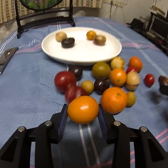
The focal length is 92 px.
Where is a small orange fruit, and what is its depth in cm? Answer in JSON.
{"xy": [82, 109], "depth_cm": 9.5}
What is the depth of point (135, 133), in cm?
6.3
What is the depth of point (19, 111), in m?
0.139
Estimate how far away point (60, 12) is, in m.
0.893
